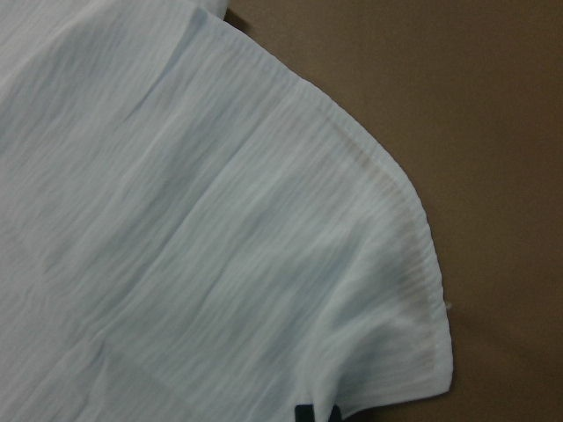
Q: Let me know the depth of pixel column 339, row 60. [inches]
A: 7.7 in
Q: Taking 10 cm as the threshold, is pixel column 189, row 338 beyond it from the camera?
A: Yes
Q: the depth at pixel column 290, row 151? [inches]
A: 7.5 in
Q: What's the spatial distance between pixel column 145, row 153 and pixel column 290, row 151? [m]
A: 0.077 m
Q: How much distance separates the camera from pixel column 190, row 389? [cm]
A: 17.7 cm
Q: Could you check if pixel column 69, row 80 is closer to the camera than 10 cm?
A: No
